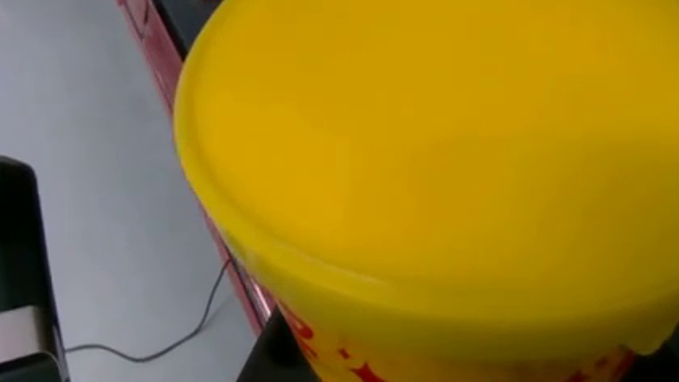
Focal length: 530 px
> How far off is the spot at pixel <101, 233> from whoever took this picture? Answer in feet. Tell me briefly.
Looks like 5 ft.
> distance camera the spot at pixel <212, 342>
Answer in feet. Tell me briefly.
4 ft, roughly.
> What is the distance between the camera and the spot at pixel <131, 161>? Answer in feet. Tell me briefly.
Roughly 5 ft.
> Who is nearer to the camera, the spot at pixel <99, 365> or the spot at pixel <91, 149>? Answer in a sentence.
The spot at pixel <99, 365> is closer to the camera.
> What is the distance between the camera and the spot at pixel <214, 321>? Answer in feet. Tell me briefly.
Roughly 4 ft from the viewpoint.
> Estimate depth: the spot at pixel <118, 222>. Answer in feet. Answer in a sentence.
That's 5 ft.
